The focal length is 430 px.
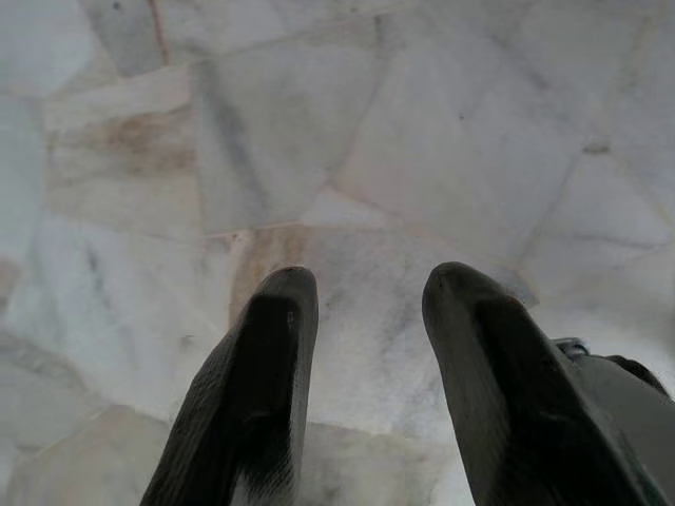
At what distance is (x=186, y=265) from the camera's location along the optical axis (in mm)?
809

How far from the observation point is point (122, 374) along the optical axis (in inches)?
33.19

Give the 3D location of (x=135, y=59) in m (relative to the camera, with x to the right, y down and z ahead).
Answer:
(-0.414, -0.394, 0.849)

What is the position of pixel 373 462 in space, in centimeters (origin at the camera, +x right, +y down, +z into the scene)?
(5.1, 33.7, 70.3)

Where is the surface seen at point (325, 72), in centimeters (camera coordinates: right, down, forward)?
(-3.0, -32.4, 75.2)

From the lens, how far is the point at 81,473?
34.03 inches

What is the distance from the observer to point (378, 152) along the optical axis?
712mm

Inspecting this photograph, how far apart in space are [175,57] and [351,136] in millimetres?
404

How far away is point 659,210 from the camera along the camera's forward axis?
601 mm

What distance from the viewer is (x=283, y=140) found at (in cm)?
76.2

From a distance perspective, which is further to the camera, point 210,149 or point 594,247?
point 210,149

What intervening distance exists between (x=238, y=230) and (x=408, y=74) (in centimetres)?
39.6

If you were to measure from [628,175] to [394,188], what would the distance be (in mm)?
336

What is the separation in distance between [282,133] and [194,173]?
189 mm

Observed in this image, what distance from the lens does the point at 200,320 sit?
0.798 metres

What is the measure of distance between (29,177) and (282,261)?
603 millimetres

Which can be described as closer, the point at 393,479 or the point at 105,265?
the point at 393,479

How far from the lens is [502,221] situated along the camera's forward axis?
2.153ft

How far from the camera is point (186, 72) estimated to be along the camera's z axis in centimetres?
82.8

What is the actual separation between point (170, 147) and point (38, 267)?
387 millimetres
